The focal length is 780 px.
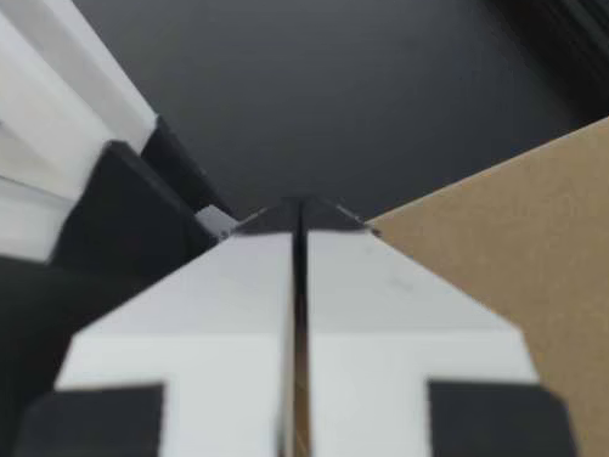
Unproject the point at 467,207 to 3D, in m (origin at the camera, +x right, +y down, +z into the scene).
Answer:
(0.031, -0.004, 0.147)

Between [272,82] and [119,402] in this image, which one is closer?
[119,402]

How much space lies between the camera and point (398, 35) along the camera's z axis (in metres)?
0.292

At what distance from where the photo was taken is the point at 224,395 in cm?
6.2

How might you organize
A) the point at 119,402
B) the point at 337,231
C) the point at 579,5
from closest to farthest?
1. the point at 119,402
2. the point at 337,231
3. the point at 579,5

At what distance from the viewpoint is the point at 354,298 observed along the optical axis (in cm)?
7.7

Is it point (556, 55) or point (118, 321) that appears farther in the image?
point (556, 55)

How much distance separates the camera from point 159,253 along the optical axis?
0.388 feet

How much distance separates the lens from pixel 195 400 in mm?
61

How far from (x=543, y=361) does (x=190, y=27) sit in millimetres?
207

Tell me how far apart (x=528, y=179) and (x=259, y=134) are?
14.9cm

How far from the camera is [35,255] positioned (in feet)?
0.382

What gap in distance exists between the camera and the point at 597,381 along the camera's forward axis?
137 millimetres

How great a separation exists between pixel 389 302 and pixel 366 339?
10mm

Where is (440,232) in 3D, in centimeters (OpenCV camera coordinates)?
(2.6, 0.1, 14.6)

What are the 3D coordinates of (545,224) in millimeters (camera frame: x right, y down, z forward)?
(45, -1, 146)

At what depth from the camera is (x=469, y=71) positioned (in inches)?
11.28

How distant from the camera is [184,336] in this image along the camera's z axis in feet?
0.223

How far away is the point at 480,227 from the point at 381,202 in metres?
0.131

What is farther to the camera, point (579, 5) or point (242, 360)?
point (579, 5)

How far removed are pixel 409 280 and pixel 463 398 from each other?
2.3cm

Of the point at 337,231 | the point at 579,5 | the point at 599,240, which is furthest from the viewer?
the point at 579,5

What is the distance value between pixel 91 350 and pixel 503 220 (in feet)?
0.321
